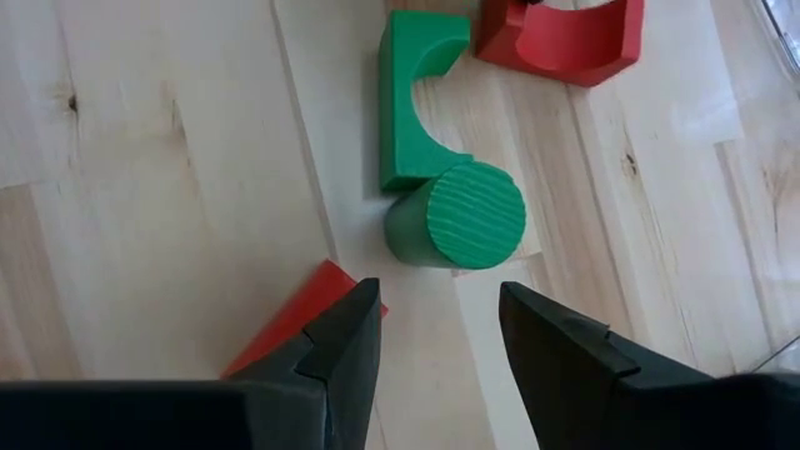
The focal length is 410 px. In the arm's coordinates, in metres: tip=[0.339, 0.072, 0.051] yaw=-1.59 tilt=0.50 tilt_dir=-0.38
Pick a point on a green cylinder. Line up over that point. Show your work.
Green cylinder: pixel (456, 223)
Spot straight below the gripper: (407, 286)
Error right in the picture ≈ 0.002 m
Error up in the picture ≈ 0.019 m
Picture right, in the arm's axes = (cos(yaw), sin(yaw)) = (cos(-1.59), sin(-1.59)) = (-0.019, -1.000)
Picture up, in the arm's axes = (-sin(yaw), cos(yaw)) = (1.000, -0.019)
Move = error right × picture right + error up × picture up = 0.002 × (-0.019, -1.000) + 0.019 × (1.000, -0.019) = (0.019, -0.002) m
Target = tip + move = (0.339, 0.072) + (0.019, -0.002) = (0.358, 0.070) m
Length of the move = √(0.019² + (-0.002)²) = 0.019 m
Lined up before moving (within 0.02 m)? 0.019 < 0.02, so yes
